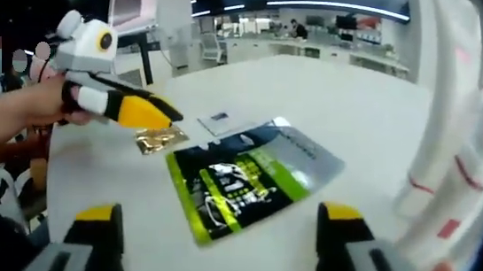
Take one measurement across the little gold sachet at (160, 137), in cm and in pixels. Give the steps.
Real span ~ 6.7 cm
Edge pixels: (136, 144), (184, 132)
Span in pixels = sqrt((184 - 136)**2 + (144 - 132)**2) = 49 px
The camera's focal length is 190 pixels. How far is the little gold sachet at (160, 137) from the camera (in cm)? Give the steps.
Depth = focal length * real span / span in pixels = 190 * 6.7 / 49 = 26.0 cm
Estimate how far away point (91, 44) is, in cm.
16.4
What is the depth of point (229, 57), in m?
2.925
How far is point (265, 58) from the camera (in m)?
0.862
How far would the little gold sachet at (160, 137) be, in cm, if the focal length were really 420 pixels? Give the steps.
Depth = focal length * real span / span in pixels = 420 * 6.7 / 49 = 57.4 cm
